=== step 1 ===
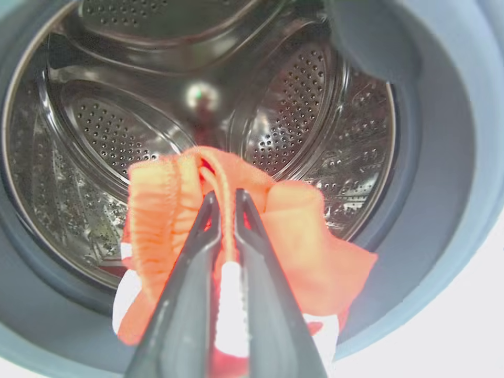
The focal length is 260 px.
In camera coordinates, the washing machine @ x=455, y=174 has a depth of 168 mm.
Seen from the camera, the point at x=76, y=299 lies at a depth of 205 mm.
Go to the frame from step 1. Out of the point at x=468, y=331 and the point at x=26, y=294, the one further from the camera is the point at x=468, y=331.
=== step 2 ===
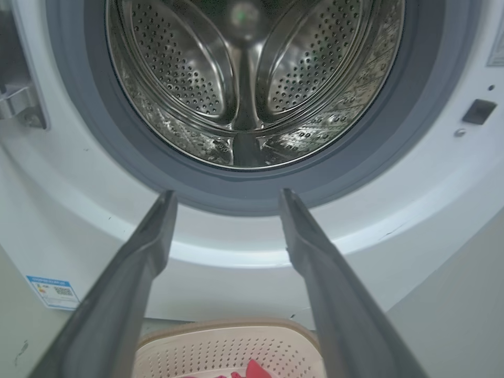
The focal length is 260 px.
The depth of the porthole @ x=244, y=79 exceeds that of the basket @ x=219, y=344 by 188 mm.
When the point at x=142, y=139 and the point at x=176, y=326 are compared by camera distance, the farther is the point at x=176, y=326.
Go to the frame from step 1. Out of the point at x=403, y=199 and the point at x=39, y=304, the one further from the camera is the point at x=403, y=199.
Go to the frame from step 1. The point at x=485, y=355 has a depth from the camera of 235 mm.
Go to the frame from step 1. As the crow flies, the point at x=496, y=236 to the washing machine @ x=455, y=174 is 54 mm.
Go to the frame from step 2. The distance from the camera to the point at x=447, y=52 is 209 mm.
